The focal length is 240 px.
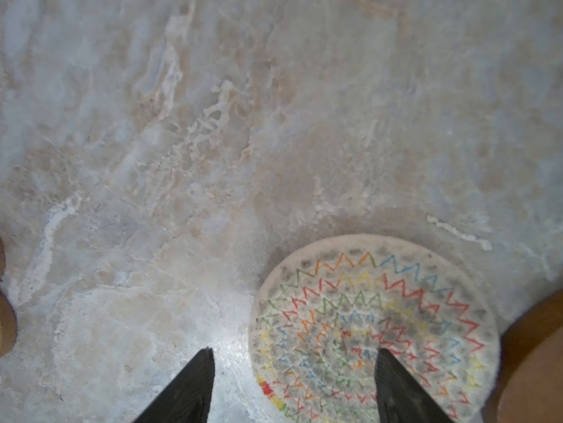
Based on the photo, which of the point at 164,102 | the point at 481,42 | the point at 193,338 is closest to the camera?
the point at 481,42

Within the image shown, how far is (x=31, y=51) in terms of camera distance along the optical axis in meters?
0.11

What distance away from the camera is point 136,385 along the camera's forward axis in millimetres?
137

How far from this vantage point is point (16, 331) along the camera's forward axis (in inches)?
5.66

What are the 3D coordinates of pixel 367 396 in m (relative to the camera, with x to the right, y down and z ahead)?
(0.041, 0.082, 0.105)

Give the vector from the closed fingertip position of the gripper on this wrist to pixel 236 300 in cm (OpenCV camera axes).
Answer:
(-2.4, -1.6, 2.3)

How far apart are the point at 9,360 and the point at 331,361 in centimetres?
20.7

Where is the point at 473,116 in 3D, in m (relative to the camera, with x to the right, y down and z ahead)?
(0.067, -0.031, 0.083)

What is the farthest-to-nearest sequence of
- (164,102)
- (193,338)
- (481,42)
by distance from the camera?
1. (193,338)
2. (164,102)
3. (481,42)

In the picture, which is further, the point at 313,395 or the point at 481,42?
the point at 313,395

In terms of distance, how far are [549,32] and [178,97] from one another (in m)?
0.13

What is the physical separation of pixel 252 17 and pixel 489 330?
0.14 meters

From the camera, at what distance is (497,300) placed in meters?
0.09

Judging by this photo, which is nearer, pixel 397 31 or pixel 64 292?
pixel 397 31

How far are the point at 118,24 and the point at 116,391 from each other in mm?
180

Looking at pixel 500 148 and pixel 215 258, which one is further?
pixel 215 258

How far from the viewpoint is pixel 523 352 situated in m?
0.09

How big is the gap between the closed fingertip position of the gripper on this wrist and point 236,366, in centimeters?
4.5

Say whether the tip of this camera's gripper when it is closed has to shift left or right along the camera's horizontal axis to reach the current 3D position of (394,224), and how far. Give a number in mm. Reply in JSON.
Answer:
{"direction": "right", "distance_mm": 44}

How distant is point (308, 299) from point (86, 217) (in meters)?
0.11

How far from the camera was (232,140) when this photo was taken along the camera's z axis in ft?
0.33

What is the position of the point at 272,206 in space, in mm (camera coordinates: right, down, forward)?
(-4, -2, 102)

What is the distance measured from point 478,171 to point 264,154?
0.264 ft

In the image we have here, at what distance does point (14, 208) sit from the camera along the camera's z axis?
0.413 feet

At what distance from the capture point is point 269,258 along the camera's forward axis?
4.21 inches

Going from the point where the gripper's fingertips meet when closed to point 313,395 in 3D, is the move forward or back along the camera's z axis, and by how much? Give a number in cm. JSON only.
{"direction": "forward", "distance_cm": 1.9}

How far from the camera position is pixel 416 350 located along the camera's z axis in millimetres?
96
